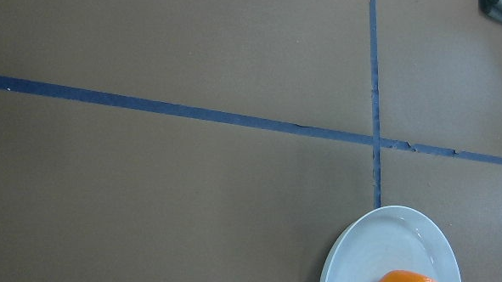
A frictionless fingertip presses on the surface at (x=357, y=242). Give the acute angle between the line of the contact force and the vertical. 13 degrees.
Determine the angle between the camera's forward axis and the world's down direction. 28 degrees.
